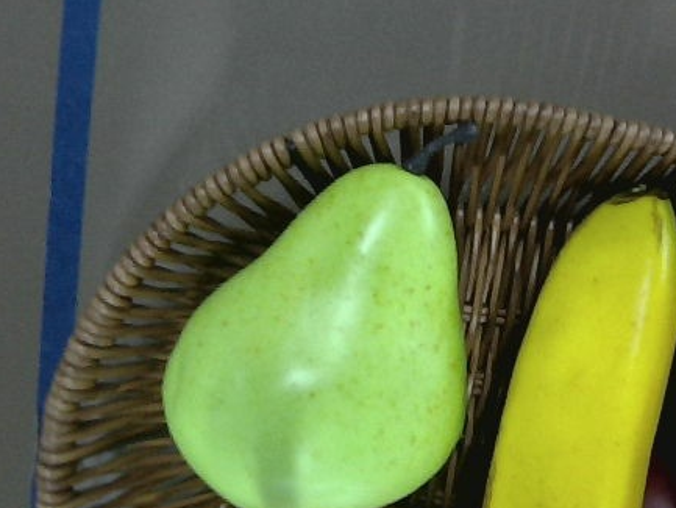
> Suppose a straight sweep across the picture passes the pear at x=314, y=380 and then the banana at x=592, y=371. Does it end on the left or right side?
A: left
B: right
B
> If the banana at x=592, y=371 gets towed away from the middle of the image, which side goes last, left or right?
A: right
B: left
B
